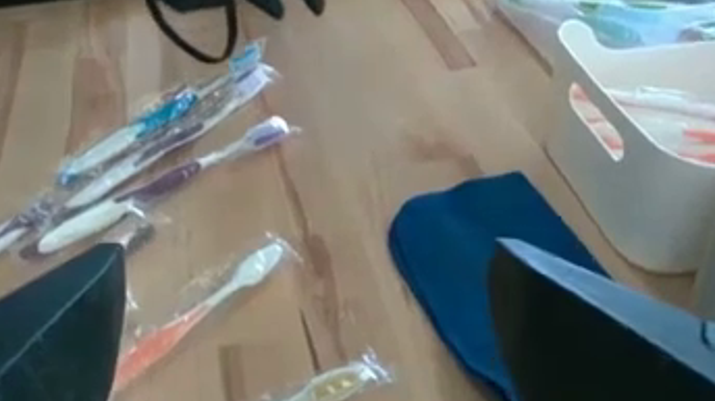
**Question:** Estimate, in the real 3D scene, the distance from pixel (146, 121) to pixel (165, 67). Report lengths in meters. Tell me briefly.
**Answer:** The 3D distance between pixel (146, 121) and pixel (165, 67) comes to 0.074m.

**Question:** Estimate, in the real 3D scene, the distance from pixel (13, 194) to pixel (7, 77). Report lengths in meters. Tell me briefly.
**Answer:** The 3D distance between pixel (13, 194) and pixel (7, 77) comes to 0.146m.

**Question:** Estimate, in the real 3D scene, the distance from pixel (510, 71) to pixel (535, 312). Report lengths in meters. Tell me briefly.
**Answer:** The 3D distance between pixel (510, 71) and pixel (535, 312) comes to 0.443m.

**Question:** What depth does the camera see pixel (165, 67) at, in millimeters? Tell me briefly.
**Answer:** In this image, the depth of pixel (165, 67) is roughly 515mm.

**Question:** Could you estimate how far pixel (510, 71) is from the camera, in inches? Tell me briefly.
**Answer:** Seen from the camera, pixel (510, 71) lies at a depth of 20.4in.

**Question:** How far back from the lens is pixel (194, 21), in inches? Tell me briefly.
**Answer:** The range from the camera to pixel (194, 21) is 22.4in.

